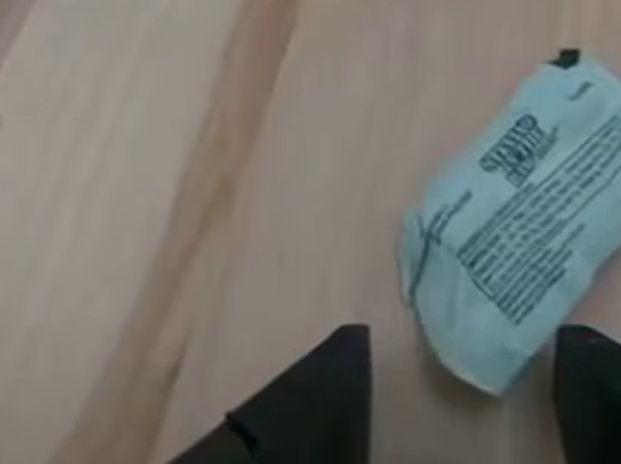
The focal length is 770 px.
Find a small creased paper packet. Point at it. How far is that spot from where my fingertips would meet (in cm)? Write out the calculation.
Where the fingertips would meet: at (460, 357), depth ≈ 10.9 cm
Small creased paper packet: at (541, 197), depth ≈ 11.7 cm
Ahead = object depth - fingertip depth = 11.7 - 10.9 = 0.8 cm
Right of the fingertips ≈ 1.3 cm
Down from the fingertips ≈ -2.3 cm
Total distance = sqrt(ahead^2 + right^2 + down^2) = sqrt(0.8^2 + 1.3^2 + (-2.3)^2) = 2.8 cm
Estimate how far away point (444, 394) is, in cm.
11.0
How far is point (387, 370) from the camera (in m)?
0.111
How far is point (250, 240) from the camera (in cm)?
11.9
